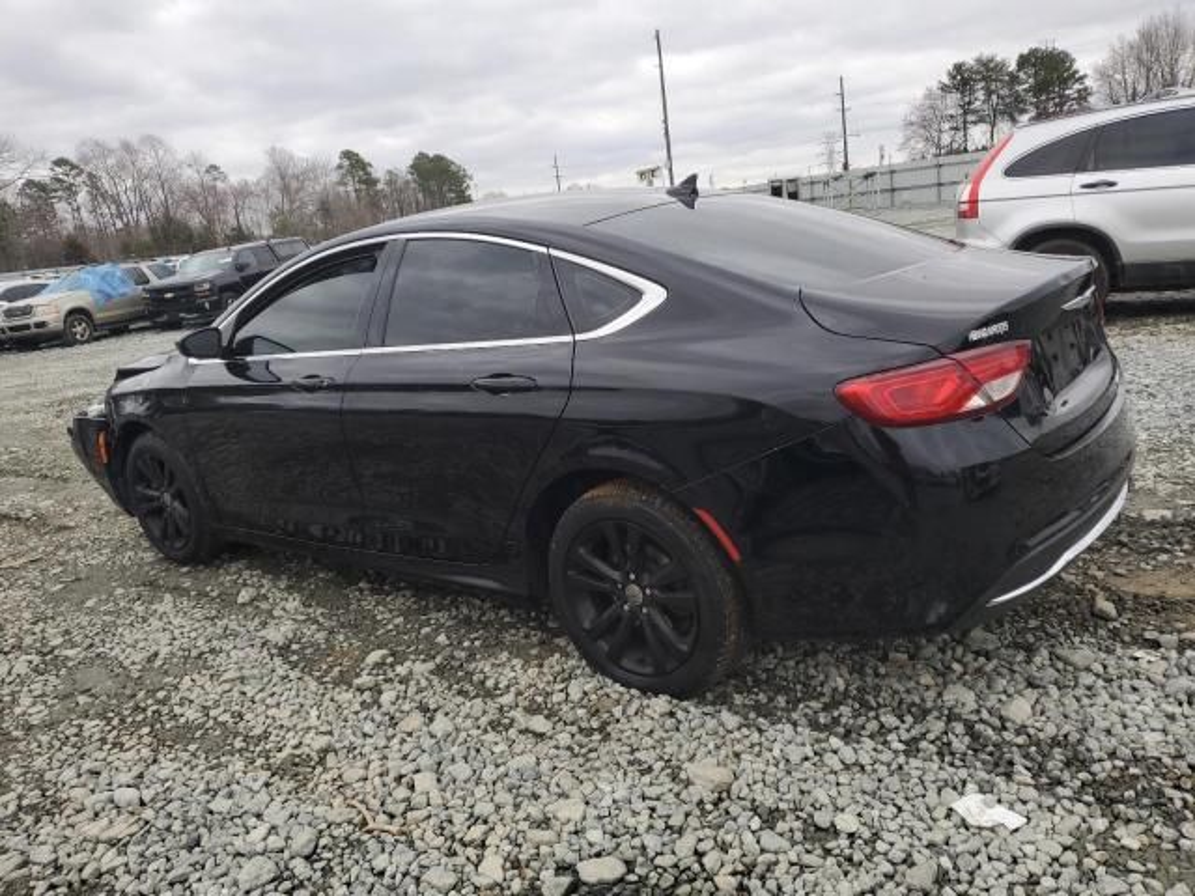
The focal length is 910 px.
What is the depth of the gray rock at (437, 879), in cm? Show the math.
Edge pixels: (425, 872), (455, 885)
True size ≈ 8.3 cm
Size in pixels = √((455 - 425)² + (885 - 872)²) = 33 px
Depth = focal length × true size / size in pixels = 910 × 8.3 / 33 = 228.9 cm
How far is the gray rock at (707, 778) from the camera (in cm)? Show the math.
Edge pixels: (686, 775), (733, 775)
True size ≈ 13.3 cm
Size in pixels = 733 - 686 = 47 px
Depth = focal length × true size / size in pixels = 910 × 13.3 / 47 = 257.5 cm
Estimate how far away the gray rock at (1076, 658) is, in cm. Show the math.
Edge pixels: (1056, 656), (1096, 657)
True size ≈ 12.8 cm
Size in pixels = √((1096 - 1056)² + (657 - 656)²) = 40 px
Depth = focal length × true size / size in pixels = 910 × 12.8 / 40 = 291.2 cm
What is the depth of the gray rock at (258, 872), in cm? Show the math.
Edge pixels: (237, 883), (275, 862)
True size ≈ 11.8 cm
Size in pixels = √((275 - 237)² + (883 - 862)²) = 43 px
Depth = focal length × true size / size in pixels = 910 × 11.8 / 43 = 249.7 cm
